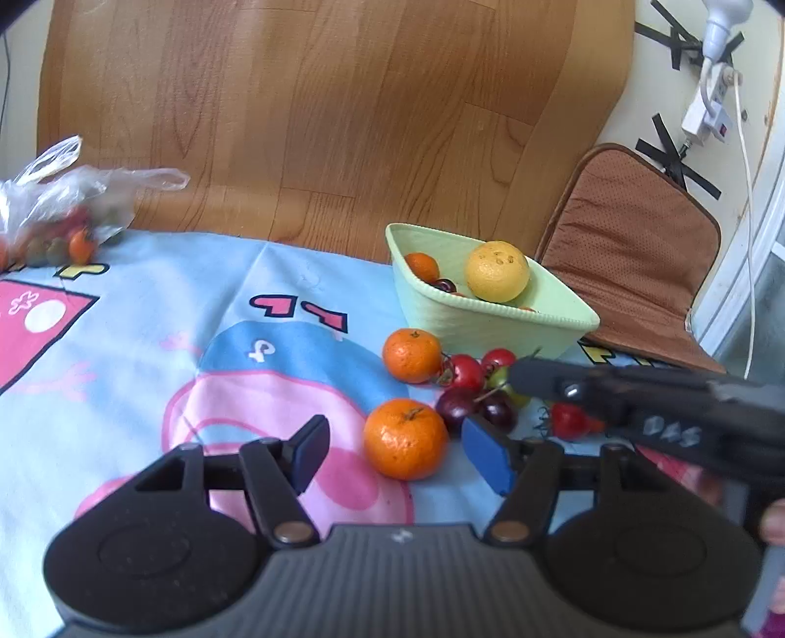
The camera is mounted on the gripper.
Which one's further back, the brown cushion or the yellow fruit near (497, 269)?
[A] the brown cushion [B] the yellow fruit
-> A
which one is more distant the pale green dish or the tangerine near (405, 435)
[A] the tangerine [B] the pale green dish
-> B
